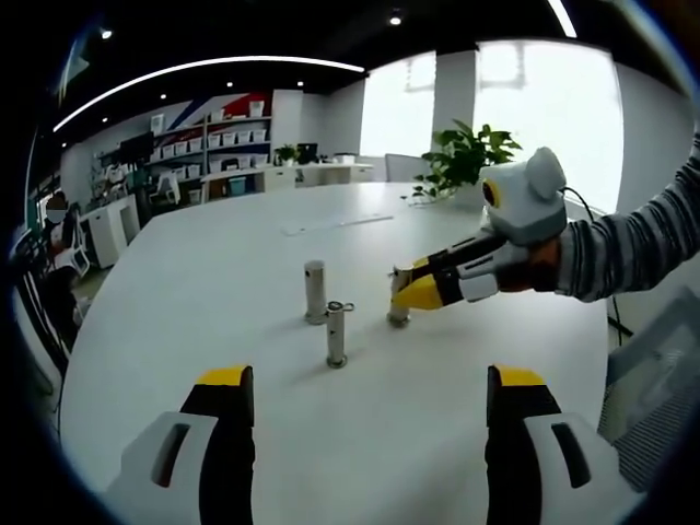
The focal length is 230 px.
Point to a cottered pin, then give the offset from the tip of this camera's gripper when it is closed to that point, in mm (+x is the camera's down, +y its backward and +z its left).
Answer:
[336, 335], offset (-8, -55, 25)

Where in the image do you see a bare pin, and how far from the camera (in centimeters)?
[314, 290], 21.8 centimeters

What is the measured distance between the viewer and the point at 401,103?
303.2 centimetres

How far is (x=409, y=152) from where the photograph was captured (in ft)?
10.553

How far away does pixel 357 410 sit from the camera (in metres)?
0.150

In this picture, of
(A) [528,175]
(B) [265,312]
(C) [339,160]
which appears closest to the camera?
(A) [528,175]

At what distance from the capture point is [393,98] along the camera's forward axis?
10.328 ft

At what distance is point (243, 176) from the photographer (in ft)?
12.785

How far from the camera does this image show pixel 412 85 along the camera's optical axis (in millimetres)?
2740

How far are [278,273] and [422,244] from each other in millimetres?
280

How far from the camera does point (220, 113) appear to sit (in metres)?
3.397

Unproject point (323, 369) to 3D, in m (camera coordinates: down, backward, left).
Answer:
(0.086, -0.184, 0.036)

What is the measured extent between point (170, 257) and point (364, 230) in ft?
1.402

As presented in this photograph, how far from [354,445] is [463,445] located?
0.255 feet

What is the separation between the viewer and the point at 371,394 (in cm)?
16.4

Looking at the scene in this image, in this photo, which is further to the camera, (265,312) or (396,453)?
(265,312)

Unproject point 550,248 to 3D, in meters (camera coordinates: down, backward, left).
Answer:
(-0.017, -0.151, -0.159)

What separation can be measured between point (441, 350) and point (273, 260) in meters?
0.280

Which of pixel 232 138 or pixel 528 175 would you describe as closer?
pixel 528 175
